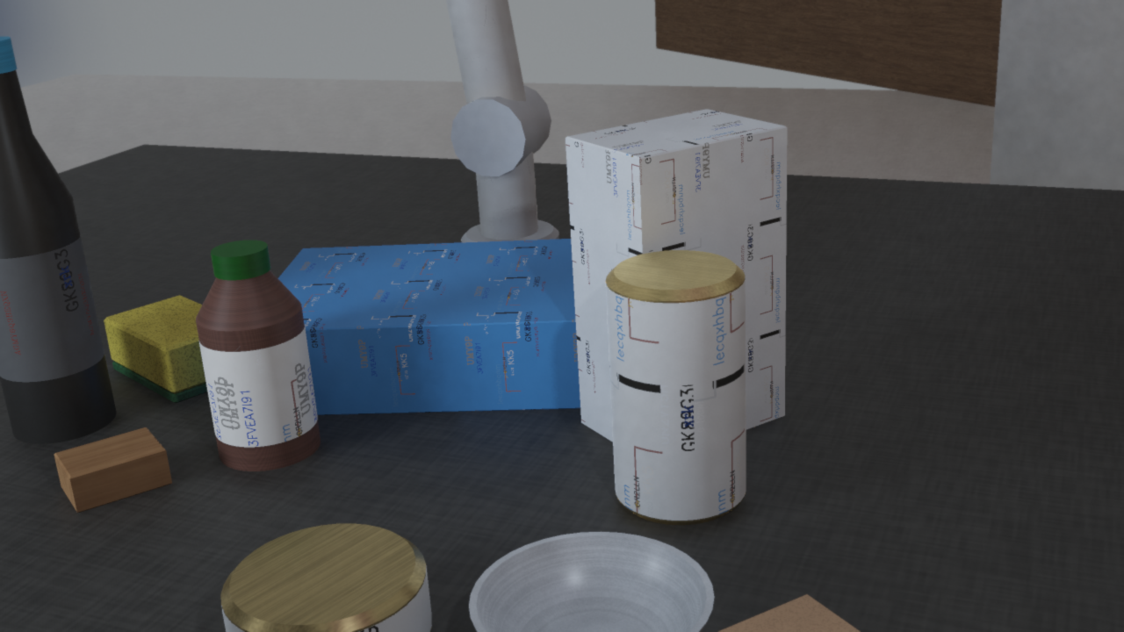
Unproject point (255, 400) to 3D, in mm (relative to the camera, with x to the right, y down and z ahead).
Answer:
(-165, 46, 666)

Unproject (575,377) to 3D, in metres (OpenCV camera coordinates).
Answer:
(0.008, 0.036, 0.726)

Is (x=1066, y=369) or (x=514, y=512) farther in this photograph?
(x=1066, y=369)

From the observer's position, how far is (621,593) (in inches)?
21.04

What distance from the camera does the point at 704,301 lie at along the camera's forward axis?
55.9 cm

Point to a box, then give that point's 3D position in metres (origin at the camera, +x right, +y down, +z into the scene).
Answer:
[439,326], at (-0.071, 0.006, 0.720)

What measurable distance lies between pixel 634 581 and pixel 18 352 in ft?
1.301

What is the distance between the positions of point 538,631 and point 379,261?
0.379 metres

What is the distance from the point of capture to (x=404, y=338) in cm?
72.3

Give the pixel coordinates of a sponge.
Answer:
[160,348]

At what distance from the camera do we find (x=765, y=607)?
534mm

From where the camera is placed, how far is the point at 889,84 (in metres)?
4.840

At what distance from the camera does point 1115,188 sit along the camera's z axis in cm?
148.2

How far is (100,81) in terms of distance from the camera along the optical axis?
6146 millimetres

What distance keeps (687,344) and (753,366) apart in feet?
0.424

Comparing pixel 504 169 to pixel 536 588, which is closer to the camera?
pixel 536 588

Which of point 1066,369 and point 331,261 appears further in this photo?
point 331,261

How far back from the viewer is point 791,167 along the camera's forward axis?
3796 millimetres

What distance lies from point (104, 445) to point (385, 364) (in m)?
0.161
